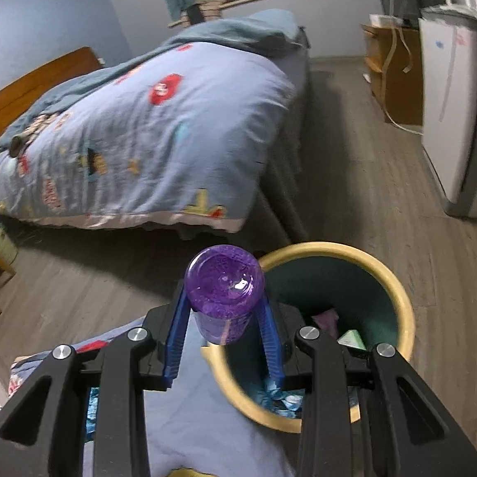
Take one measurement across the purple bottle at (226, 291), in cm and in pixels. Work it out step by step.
Real size ≈ 3.1 cm
Edges: (191, 304), (264, 279)
Size in the image = √((264 - 191)² + (304 - 279)²) = 77 px
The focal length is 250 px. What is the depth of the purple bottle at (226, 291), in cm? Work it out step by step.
Depth = focal length × real size / size in the image = 250 × 3.1 / 77 = 10.1 cm
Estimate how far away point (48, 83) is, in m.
1.675
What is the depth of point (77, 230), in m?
1.128
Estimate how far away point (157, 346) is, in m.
0.076
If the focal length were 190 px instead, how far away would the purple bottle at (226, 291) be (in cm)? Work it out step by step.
Depth = focal length × real size / size in the image = 190 × 3.1 / 77 = 7.6 cm
